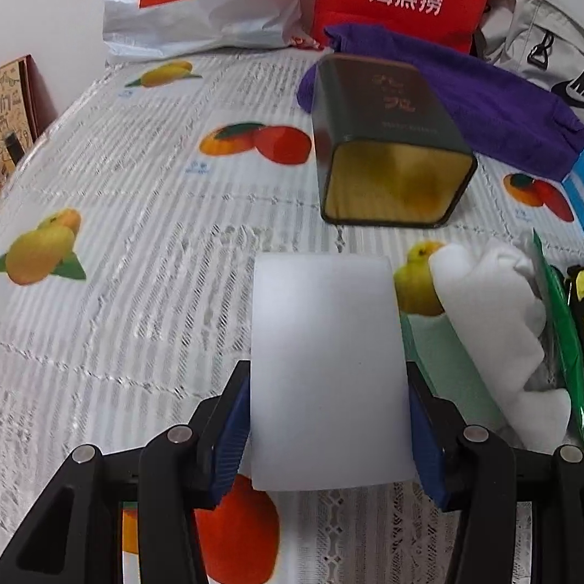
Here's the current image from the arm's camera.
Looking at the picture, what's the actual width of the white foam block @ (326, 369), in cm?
4.8cm.

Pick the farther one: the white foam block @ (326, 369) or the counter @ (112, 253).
The counter.

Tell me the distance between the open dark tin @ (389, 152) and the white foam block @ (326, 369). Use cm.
11.0cm.

